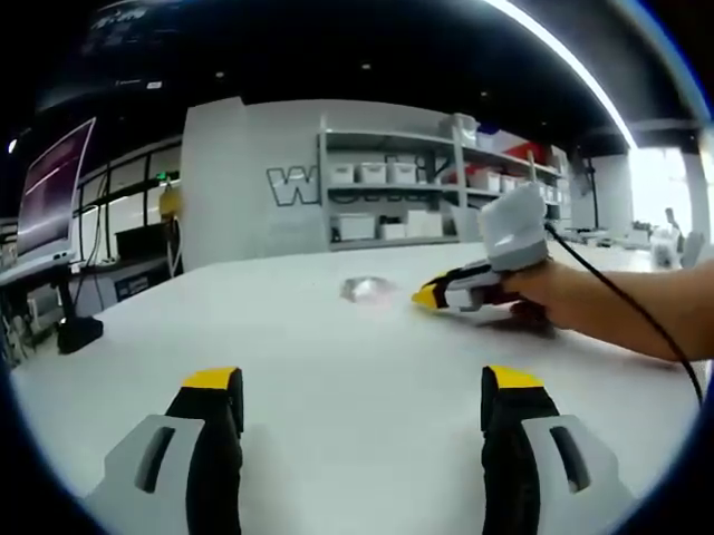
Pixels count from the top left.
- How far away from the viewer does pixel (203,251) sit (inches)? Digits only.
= 86.3
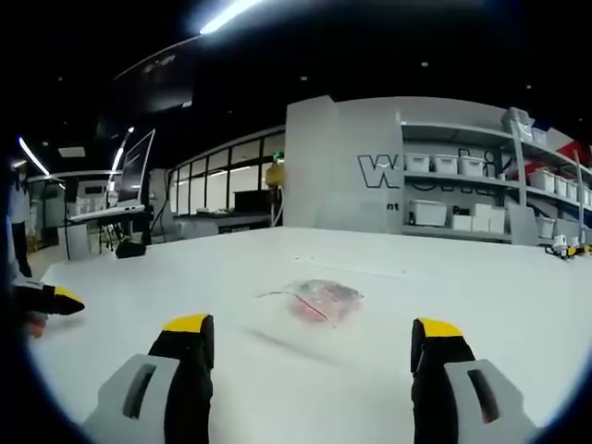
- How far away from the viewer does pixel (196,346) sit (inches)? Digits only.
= 2.6
